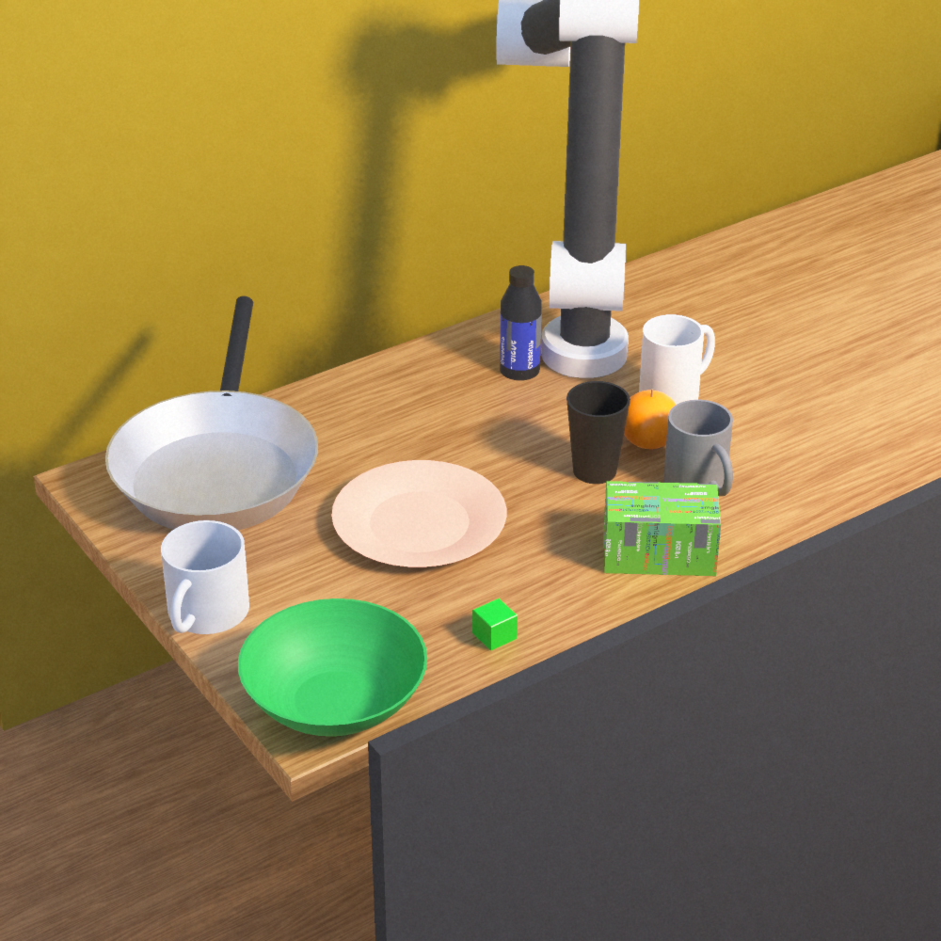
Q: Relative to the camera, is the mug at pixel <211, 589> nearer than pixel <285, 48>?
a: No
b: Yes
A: b
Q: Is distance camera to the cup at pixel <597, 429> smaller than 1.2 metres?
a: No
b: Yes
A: a
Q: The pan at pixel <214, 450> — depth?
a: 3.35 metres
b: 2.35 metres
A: b
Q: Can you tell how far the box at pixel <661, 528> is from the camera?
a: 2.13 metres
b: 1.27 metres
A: a
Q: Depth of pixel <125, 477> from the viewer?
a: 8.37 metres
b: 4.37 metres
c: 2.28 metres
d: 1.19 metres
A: c
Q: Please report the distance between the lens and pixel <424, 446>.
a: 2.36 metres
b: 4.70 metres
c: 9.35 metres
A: a
